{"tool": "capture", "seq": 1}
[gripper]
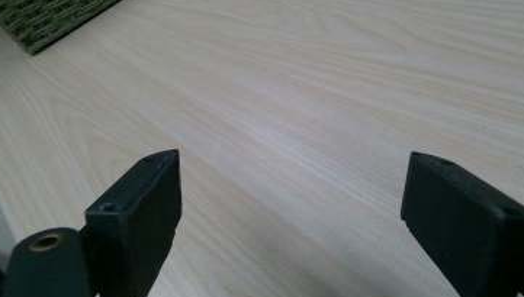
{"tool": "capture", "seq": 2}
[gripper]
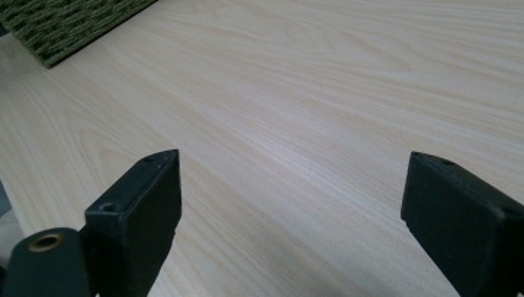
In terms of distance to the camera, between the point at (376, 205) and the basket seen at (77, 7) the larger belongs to the basket seen at (77, 7).
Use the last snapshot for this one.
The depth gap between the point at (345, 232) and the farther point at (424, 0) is 0.097 meters.
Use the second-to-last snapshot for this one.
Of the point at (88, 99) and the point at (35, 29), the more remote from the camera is the point at (35, 29).
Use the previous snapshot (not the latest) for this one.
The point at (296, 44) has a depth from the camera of 0.229 meters.
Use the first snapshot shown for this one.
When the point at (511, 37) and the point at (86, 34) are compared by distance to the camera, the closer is the point at (511, 37).
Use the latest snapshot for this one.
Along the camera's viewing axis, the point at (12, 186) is 0.236 meters out.
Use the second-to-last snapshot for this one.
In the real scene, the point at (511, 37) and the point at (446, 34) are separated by 0.033 meters, point to point.
